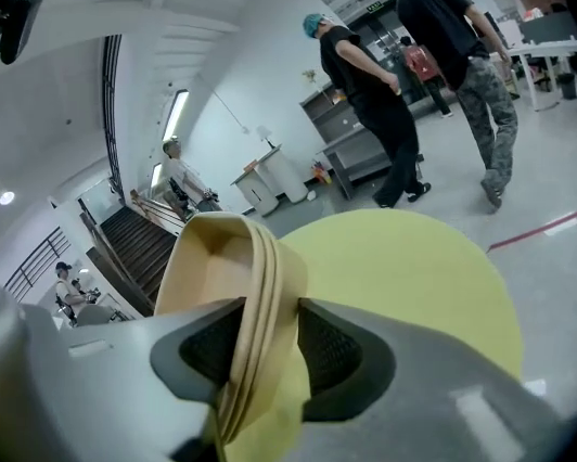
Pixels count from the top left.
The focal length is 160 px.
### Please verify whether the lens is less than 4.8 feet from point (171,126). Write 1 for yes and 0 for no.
0

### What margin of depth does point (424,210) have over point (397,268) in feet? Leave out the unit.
3.0

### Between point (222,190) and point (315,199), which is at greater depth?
point (222,190)

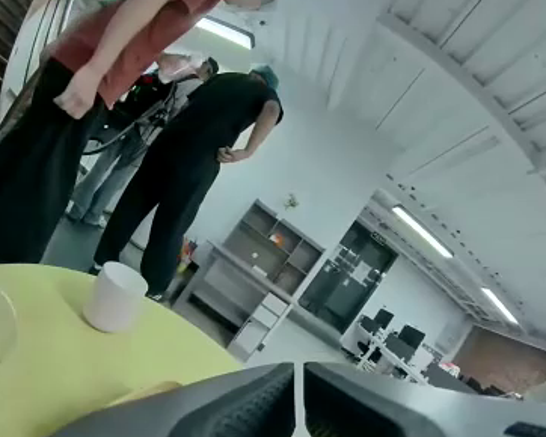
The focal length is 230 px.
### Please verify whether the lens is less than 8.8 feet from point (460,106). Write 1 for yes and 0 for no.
1

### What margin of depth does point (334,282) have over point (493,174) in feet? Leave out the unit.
7.0

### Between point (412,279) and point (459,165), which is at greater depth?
point (412,279)

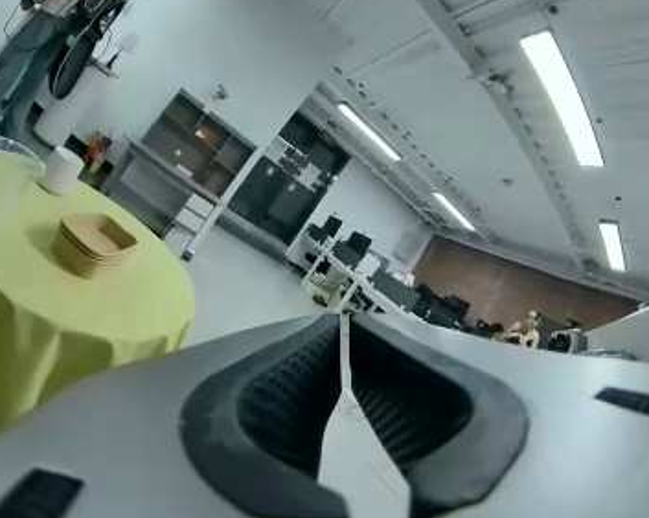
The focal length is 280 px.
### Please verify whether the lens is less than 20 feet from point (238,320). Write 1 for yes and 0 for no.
1

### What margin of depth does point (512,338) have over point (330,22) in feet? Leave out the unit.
2.6

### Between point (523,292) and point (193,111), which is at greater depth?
point (523,292)

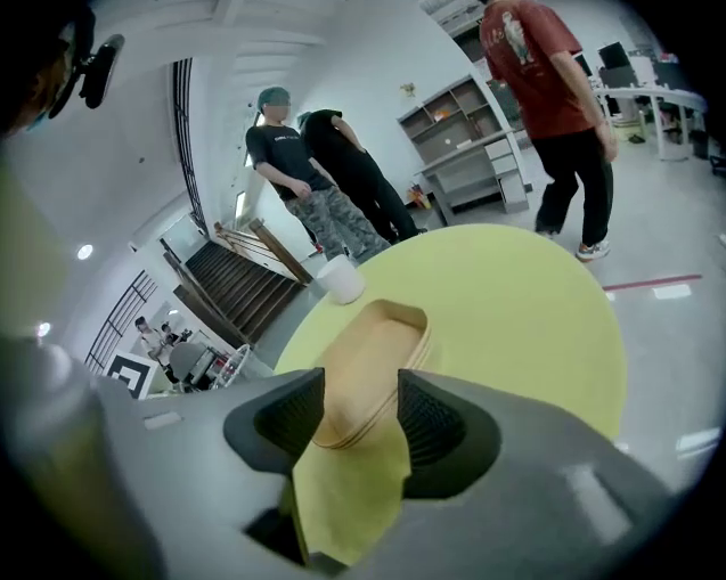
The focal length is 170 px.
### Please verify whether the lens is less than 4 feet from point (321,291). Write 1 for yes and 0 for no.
0

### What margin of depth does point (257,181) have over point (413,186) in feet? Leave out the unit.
4.2

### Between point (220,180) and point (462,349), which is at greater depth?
point (220,180)

